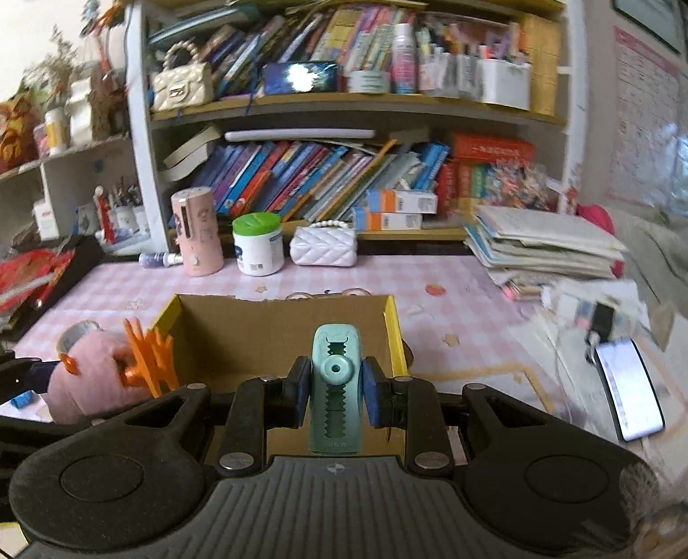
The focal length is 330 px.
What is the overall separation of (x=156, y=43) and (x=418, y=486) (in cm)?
80.6

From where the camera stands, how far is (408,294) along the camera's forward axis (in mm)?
570

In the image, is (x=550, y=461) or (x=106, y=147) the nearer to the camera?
(x=550, y=461)

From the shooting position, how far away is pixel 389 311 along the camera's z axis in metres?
0.326

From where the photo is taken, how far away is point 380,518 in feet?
0.137

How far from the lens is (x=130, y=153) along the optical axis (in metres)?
0.841

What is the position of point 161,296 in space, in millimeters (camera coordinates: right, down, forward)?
(-346, 31, 563)

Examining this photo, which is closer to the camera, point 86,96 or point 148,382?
point 148,382

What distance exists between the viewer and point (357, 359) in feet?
0.463

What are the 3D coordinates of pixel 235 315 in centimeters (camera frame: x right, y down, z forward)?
(-12.1, 4.0, 35.5)

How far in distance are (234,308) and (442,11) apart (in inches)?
29.17

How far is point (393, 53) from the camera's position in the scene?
22.39 inches

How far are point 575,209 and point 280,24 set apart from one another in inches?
31.05

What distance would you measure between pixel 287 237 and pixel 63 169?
776mm

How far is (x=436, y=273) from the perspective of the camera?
2.082 feet

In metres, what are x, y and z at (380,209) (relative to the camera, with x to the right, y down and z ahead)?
(0.077, -0.150, 0.699)

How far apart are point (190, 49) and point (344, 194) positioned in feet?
1.545

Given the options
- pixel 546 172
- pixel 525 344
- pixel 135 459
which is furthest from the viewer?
pixel 546 172

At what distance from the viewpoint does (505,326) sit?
18.93 inches

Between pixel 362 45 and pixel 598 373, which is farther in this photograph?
pixel 362 45

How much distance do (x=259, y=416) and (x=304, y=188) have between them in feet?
2.289

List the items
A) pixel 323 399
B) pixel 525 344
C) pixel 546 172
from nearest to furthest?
pixel 323 399 < pixel 525 344 < pixel 546 172

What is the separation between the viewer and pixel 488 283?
1.969 feet
